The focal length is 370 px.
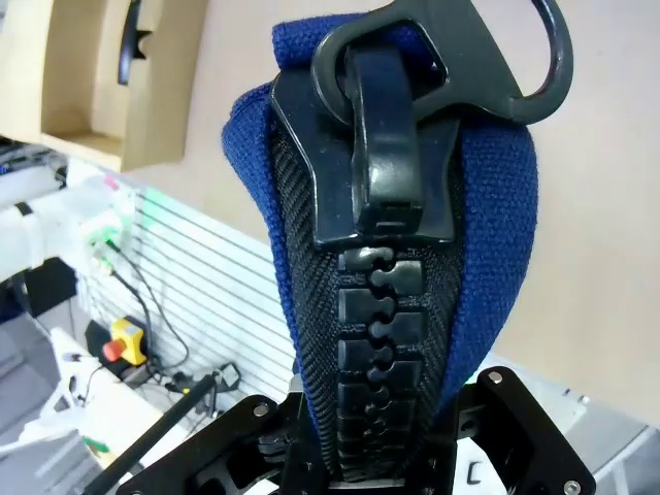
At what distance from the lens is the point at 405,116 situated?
5.3cm

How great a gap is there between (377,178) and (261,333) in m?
0.644

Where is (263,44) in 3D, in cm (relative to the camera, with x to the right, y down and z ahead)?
(-6.4, -20.1, 31.5)

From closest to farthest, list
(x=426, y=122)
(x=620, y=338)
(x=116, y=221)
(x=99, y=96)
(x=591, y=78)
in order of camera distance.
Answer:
(x=426, y=122)
(x=591, y=78)
(x=620, y=338)
(x=99, y=96)
(x=116, y=221)

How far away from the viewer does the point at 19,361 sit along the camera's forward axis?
79.77 inches

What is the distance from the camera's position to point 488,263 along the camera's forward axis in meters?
0.060

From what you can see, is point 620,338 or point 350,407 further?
point 620,338

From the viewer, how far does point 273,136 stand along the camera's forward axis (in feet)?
0.207

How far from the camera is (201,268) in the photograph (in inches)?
25.54

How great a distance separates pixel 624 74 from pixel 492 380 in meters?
0.301

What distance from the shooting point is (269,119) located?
0.063m

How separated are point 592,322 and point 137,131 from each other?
1.614 ft

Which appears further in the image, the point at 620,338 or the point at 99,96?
the point at 99,96

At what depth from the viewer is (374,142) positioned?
5.2 centimetres

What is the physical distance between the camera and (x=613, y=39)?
0.691ft

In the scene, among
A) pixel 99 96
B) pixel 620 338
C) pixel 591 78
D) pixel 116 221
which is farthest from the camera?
pixel 116 221

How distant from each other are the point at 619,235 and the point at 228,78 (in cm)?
40.8

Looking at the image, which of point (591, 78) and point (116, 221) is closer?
point (591, 78)

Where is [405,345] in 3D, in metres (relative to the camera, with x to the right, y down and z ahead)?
(0.012, 0.015, 0.060)

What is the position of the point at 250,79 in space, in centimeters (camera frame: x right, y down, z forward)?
(-7.9, -17.2, 33.4)

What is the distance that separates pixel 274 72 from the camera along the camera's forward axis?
32.4 cm

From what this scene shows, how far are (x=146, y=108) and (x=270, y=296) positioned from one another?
37.8 centimetres

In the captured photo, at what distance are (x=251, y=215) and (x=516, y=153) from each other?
35.6 centimetres
